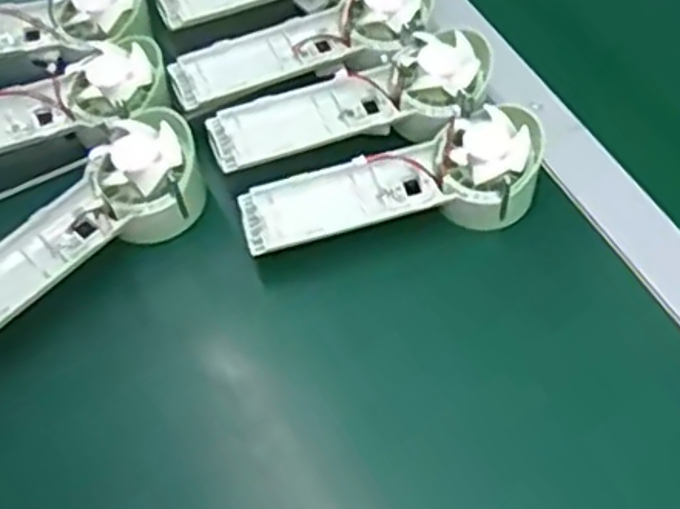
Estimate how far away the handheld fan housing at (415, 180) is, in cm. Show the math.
Edges: (249, 252), (543, 147)
Real size ≈ 18.2 cm
Size in pixels = √((543 - 249)² + (252 - 147)²) = 312 px
Focal length ≈ 870 px
Depth = focal length · real size / size in pixels = 870 · 18.2 / 312 = 50.8 cm
